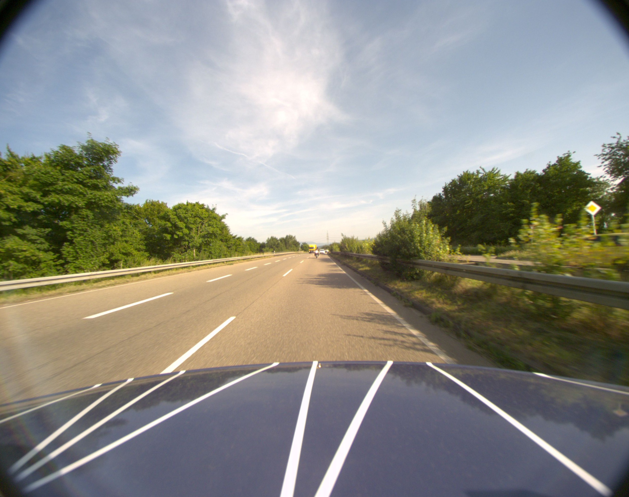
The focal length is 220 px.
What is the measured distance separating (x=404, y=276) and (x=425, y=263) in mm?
1018

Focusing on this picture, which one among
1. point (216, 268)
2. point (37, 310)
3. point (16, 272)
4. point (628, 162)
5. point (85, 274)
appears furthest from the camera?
point (628, 162)

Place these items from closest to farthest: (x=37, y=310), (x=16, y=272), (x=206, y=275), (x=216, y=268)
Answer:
1. (x=37, y=310)
2. (x=16, y=272)
3. (x=206, y=275)
4. (x=216, y=268)

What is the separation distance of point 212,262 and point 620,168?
41.8 m

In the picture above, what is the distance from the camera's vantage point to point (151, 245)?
23.4 metres

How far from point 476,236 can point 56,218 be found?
142ft

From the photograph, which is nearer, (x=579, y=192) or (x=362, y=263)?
(x=362, y=263)

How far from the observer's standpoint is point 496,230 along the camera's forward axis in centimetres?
2785

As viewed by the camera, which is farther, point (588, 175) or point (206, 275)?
point (588, 175)

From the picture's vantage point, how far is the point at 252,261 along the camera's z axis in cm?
3227

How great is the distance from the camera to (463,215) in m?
37.8

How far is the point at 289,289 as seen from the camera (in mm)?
9243

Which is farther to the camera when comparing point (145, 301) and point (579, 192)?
point (579, 192)

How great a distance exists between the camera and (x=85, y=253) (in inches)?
448

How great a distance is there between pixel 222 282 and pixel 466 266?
10.9 meters

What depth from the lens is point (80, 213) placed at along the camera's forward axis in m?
11.3

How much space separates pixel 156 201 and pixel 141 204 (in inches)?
94.8

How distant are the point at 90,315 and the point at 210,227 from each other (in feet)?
63.4

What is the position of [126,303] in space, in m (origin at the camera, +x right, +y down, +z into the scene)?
(-6.57, 1.81, 7.66)

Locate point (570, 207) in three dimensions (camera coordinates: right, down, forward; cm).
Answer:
(3030, -516, 2628)

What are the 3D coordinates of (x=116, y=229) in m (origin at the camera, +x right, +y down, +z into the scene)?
(-14.41, -1.52, 15.99)

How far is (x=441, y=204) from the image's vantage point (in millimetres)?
39745

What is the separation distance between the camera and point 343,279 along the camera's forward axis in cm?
1144
